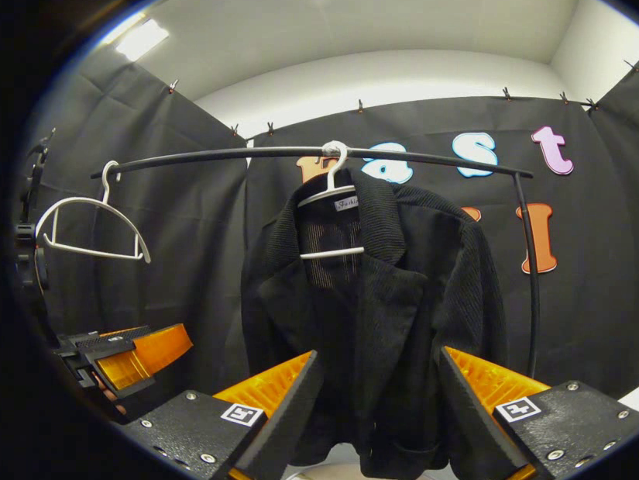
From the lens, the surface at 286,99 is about 163.3cm away.
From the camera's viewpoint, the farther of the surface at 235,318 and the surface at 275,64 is the surface at 275,64.
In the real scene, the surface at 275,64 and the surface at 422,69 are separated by 128.2cm, point to point.
